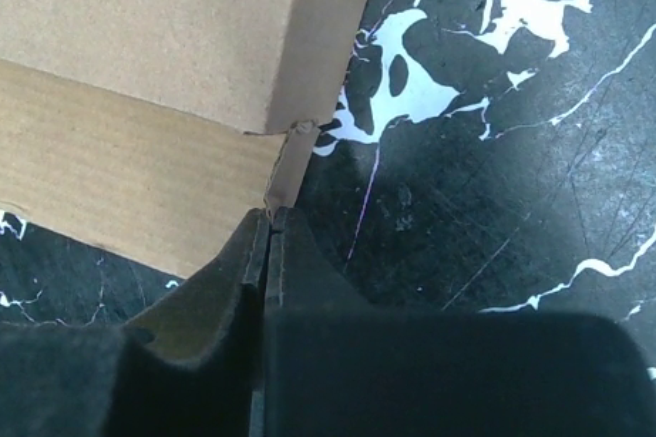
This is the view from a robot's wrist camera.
### tcp to the box at column 44, row 22 along the approach axis, how far
(Unit: mm) A rough figure will do. Spell it out.
fifteen millimetres

### Looking at the gripper, is the box at column 44, row 22 off to its left or its right?
left

